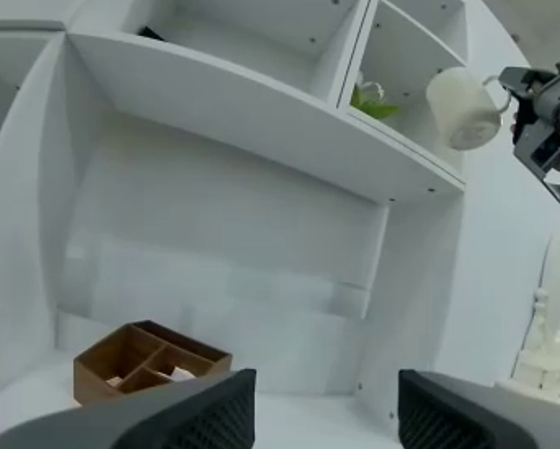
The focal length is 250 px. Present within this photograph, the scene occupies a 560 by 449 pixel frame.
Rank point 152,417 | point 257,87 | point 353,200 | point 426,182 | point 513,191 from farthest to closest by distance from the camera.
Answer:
point 513,191, point 353,200, point 426,182, point 257,87, point 152,417

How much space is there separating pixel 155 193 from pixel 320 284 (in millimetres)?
419

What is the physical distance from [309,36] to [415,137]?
36.1 centimetres

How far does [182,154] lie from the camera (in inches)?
20.78

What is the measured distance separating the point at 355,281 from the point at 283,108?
1.426 feet

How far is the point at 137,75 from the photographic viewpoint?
1.129 feet

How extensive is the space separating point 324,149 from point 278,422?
0.507 m

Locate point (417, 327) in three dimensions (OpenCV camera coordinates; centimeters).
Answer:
(25.9, 19.6, 39.6)

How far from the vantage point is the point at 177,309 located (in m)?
0.497

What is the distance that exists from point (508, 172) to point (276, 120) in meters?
0.940

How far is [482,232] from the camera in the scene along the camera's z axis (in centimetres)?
63.6

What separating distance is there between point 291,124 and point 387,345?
0.476m

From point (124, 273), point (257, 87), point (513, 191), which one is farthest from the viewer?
point (513, 191)

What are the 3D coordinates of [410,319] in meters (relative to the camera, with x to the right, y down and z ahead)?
(0.256, 0.187, 0.419)

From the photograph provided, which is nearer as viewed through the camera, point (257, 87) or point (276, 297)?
point (257, 87)

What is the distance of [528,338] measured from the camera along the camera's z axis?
687mm

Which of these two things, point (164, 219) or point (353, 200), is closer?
point (164, 219)

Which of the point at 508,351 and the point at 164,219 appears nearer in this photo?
the point at 164,219

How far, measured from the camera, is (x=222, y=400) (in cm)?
6.8

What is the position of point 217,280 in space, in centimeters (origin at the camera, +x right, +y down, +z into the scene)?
(-13.5, 11.7, 52.3)

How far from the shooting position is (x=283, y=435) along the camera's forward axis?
1.088ft

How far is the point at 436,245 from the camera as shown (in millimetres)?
415

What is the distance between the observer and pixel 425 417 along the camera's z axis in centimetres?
5.8
